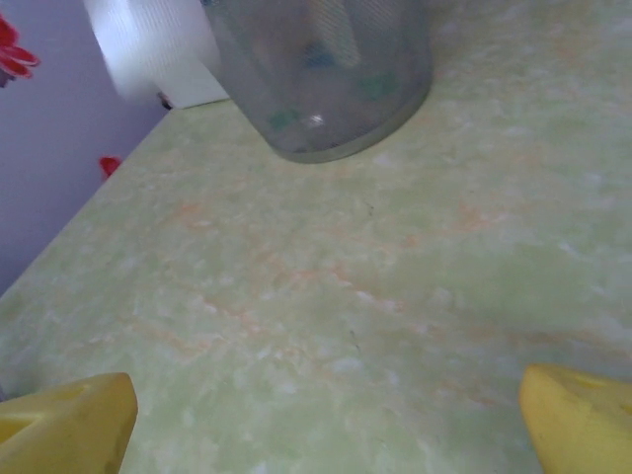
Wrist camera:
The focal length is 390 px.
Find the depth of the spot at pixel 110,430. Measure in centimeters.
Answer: approx. 8.4 cm
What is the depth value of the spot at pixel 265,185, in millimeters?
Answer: approx. 439 mm
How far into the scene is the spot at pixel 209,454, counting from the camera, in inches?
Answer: approx. 11.0 in
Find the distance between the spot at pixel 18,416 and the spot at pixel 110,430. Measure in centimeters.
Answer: approx. 1.9 cm
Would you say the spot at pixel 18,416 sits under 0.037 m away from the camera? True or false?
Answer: false
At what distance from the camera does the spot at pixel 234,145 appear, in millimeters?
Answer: approx. 522 mm
